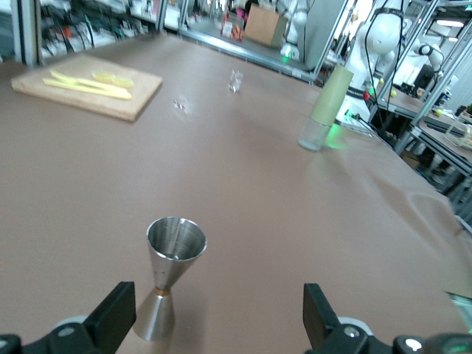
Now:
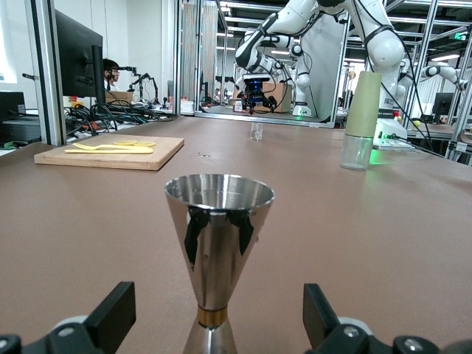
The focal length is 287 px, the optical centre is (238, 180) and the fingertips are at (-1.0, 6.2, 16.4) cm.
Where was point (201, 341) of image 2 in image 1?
[154, 301]
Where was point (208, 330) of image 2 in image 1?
[159, 296]
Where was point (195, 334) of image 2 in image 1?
[151, 297]
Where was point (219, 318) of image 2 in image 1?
[166, 293]
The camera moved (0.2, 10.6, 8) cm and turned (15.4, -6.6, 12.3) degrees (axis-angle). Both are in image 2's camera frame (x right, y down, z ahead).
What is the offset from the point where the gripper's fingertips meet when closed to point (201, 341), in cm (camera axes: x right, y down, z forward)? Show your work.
In image 1: (154, 301)
Lens distortion: small
Corrected for the turn = (154, 301) rotated by (-15.4, 6.6, -12.3) degrees = (218, 416)
Shift in y = 416 − 341 = 75 px
Pixels from centre = 416 − 180 = 236 px
Depth = (focal length × move down − pixels from centre × move ahead) ÷ shift = (287 × 10.6 − 236 × 8) ÷ 75 = (3042.2 − 1888) ÷ 75 = 1154.2 ÷ 75 = 15.4 cm
Right of the camera = (x − centre x) × depth ÷ focal length = (201 − 238) × 15.4 ÷ 287 = -2.0 cm
Down from the camera = (y − centre y) × depth ÷ focal length = (341 − 180) × 15.4 ÷ 287 = 8.6 cm
From the fingertips = (right, down, depth) − fingertips = (-2.0, 8.6, 15.4) − (-1.0, 6.2, 16.4) = (-1.0, 2.4, -1.0) cm
Between the fingers? no
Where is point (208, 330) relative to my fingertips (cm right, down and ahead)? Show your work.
In image 1: (159, 296)
Lens distortion: small
Corrected for the turn = (159, 296) rotated by (-15.4, 6.6, -12.3) degrees = (222, 409)
Shift in y = 409 − 330 = 79 px
Pixels from centre = 409 − 180 = 229 px
Depth = (focal length × move down − pixels from centre × move ahead) ÷ shift = (287 × 10.6 − 229 × 8) ÷ 79 = (3042.2 − 1832) ÷ 79 = 1210.2 ÷ 79 = 15.3 cm
Right of the camera = (x − centre x) × depth ÷ focal length = (208 − 238) × 15.3 ÷ 287 = -1.6 cm
Down from the camera = (y − centre y) × depth ÷ focal length = (330 − 180) × 15.3 ÷ 287 = 8.0 cm
From the fingertips = (right, down, depth) − fingertips = (-1.6, 8.0, 15.3) − (-1.0, 6.2, 16.4) = (-0.6, 1.8, -1.1) cm
Between the fingers? maybe
